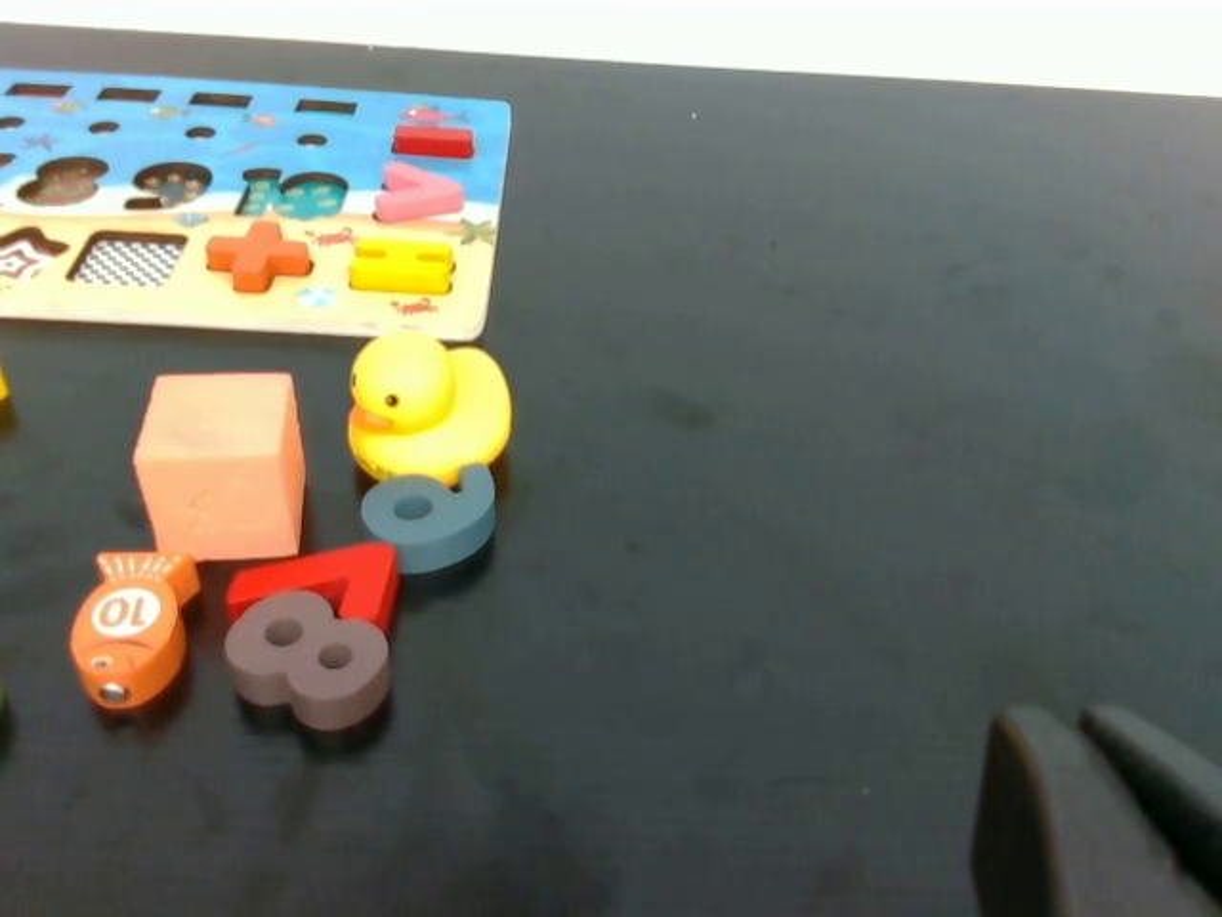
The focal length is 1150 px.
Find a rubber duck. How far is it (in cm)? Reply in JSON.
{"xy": [430, 405], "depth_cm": 31.8}
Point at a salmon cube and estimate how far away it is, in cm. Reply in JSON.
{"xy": [222, 465], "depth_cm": 29.0}
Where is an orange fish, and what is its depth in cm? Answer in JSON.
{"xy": [132, 627], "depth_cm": 27.4}
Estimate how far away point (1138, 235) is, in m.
0.488
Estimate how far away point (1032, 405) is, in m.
0.386
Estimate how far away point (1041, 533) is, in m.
0.337
